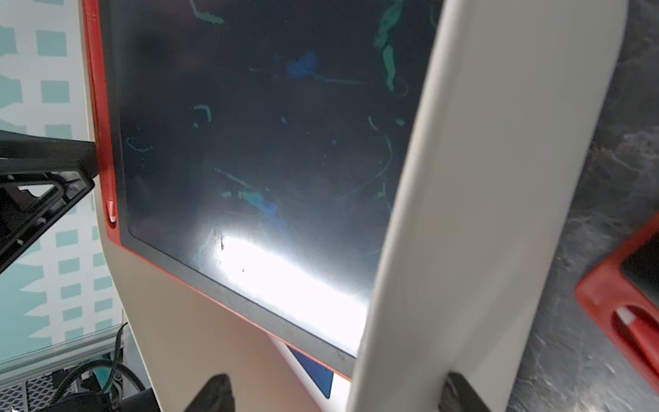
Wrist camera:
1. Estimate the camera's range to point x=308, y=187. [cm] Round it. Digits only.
14
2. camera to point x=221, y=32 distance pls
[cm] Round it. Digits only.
15
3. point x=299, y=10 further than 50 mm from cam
yes
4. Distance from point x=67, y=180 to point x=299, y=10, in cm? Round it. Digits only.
18
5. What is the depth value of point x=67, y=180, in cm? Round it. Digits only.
23
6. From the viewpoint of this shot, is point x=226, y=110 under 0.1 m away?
no
